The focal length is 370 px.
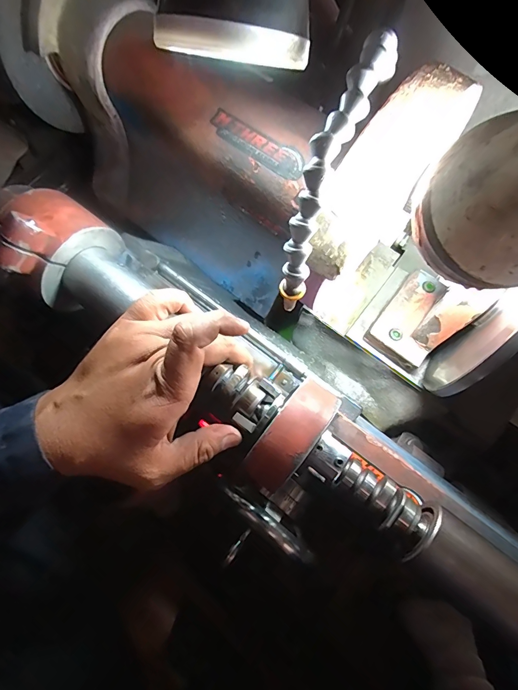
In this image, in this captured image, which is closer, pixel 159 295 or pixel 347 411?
pixel 159 295

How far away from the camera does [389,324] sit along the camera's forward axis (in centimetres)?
37.8

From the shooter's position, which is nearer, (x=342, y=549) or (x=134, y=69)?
(x=134, y=69)

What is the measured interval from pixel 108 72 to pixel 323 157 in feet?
0.950

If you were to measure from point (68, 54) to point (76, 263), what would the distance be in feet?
0.707

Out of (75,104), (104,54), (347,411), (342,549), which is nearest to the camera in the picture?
(347,411)

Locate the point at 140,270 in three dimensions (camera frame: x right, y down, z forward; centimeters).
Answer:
(-11.1, -7.0, 34.9)

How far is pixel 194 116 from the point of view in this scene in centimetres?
32.2

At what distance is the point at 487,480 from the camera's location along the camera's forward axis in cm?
64.7

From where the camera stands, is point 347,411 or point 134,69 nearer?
point 347,411

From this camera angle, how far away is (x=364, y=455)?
1.001ft

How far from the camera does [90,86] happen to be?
36.3cm

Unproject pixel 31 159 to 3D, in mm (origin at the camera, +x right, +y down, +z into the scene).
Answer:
(-306, -249, 500)

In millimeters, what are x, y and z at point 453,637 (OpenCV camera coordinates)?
(301, 452, 575)

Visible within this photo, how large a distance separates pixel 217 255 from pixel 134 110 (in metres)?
0.168

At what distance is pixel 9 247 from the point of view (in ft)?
0.843

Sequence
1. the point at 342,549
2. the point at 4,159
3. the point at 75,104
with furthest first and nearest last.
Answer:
the point at 342,549 → the point at 4,159 → the point at 75,104

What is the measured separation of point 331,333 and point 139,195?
0.962 feet

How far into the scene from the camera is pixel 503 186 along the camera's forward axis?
0.144 m

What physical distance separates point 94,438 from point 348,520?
67.3 centimetres

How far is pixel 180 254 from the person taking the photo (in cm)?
46.0

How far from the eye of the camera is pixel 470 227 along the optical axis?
16.1 cm

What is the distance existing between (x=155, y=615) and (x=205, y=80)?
86.2 cm
